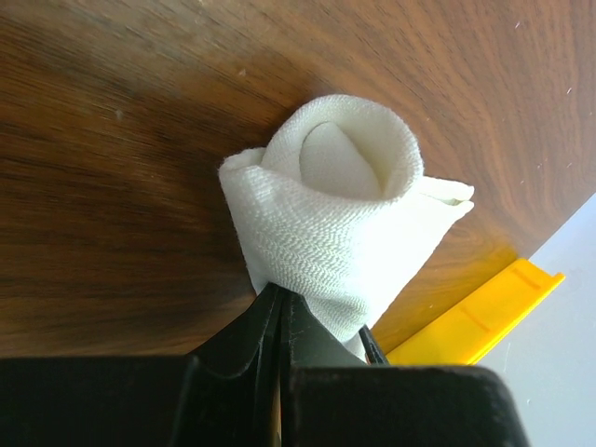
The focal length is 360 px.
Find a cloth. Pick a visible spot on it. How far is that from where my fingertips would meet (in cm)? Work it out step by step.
Where the fingertips would meet: pixel (284, 286), depth ≈ 14.8 cm
Cloth: pixel (340, 218), depth ≈ 9.5 cm
Ahead = object depth − fingertip depth = 9.5 − 14.8 = -5.3 cm
Right of the fingertips ≈ 1.8 cm
Down from the fingertips ≈ -2.7 cm
Total distance = √(ahead² + right² + down²) = √((-5.3)² + 1.8² + (-2.7)²) = 6.2 cm
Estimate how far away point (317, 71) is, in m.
0.097
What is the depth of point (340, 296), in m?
0.117
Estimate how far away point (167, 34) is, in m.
0.070
